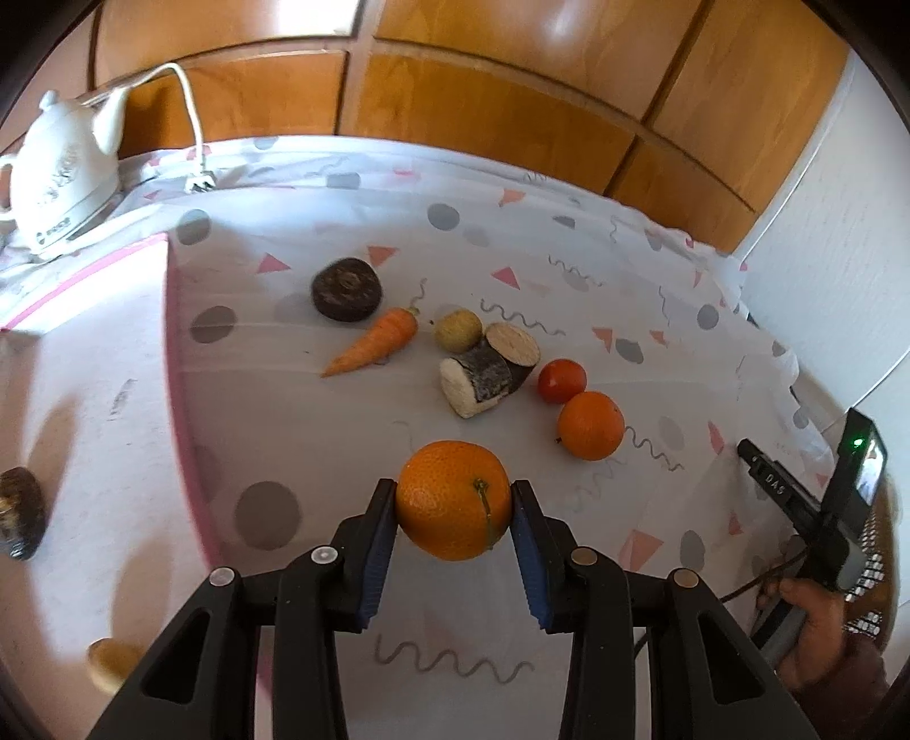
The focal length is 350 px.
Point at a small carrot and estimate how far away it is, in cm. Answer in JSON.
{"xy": [393, 330], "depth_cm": 18.7}
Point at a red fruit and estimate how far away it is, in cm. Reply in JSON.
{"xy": [563, 378], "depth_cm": 19.8}
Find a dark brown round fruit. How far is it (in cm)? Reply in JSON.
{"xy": [346, 291], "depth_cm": 18.8}
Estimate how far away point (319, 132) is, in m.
0.31
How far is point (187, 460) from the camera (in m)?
0.11
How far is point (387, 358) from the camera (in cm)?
19.4
